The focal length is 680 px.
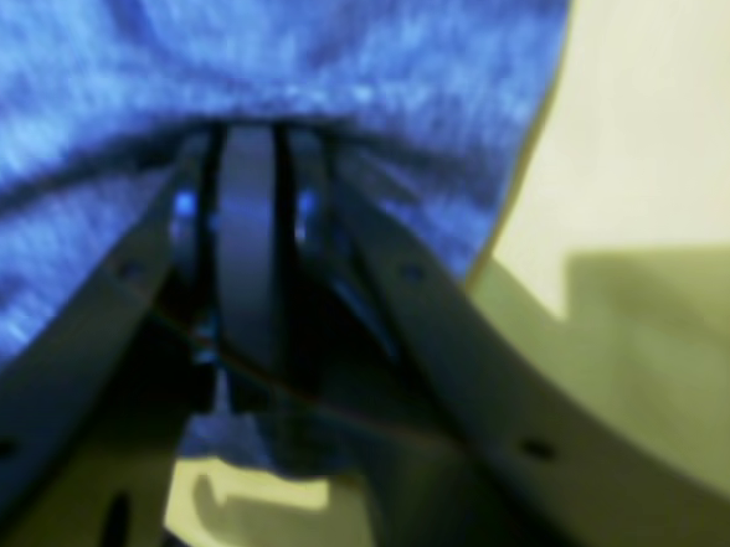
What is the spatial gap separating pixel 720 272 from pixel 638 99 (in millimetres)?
30

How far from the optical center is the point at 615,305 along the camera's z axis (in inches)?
4.81

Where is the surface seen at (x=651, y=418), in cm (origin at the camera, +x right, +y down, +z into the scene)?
(4.8, 2.4, 12.4)

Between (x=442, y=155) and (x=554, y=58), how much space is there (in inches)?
0.95

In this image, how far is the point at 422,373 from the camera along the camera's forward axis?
73 mm

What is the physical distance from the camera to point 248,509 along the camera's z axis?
6.69 inches

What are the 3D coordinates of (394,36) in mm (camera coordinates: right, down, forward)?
(5, -41, 114)

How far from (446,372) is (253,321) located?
3.4 cm

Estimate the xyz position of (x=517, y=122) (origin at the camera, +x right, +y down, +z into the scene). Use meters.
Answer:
(0.025, -0.026, 0.116)

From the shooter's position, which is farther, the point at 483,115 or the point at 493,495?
the point at 483,115

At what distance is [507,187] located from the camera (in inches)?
4.75

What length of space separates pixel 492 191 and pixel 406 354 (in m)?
0.053

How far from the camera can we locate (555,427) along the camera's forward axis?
66mm

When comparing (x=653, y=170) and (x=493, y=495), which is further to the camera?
(x=653, y=170)

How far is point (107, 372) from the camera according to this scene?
0.069 metres

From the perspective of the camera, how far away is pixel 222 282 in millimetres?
94

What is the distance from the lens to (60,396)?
6.6 centimetres

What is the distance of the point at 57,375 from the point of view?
0.224ft

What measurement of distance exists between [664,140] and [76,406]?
9.6 cm
